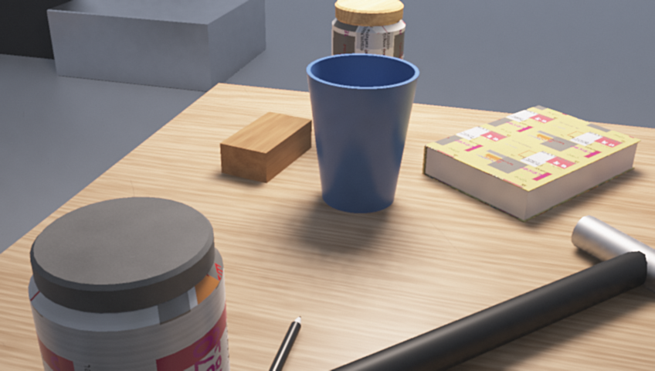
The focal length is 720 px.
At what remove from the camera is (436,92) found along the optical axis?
2.697m

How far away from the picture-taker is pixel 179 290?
316 mm

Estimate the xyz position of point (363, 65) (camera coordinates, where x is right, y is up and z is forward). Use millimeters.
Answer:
(31, 104, 626)

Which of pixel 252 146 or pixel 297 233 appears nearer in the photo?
pixel 297 233

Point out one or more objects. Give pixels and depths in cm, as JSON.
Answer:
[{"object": "book", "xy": [529, 161], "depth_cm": 63.6}, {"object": "cup", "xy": [361, 127], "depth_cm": 56.3}, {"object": "jar", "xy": [130, 289], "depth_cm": 30.2}, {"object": "block", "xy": [266, 147], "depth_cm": 65.5}]

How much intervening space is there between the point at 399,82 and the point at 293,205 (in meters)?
0.138

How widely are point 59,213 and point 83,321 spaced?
321 millimetres

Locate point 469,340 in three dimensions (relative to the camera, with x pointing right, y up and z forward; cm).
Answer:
(8.4, -9.2, 42.9)

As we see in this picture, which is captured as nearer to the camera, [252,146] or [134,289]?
[134,289]

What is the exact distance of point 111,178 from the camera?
0.661 metres

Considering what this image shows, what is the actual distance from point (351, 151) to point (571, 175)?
0.651ft

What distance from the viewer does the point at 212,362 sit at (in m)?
0.345

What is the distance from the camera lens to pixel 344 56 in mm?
622

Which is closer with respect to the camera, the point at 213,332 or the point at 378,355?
the point at 213,332

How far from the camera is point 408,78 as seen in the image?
0.601 m

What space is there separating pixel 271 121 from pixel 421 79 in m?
2.183

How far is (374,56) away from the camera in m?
0.622

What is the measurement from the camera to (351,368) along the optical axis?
399mm
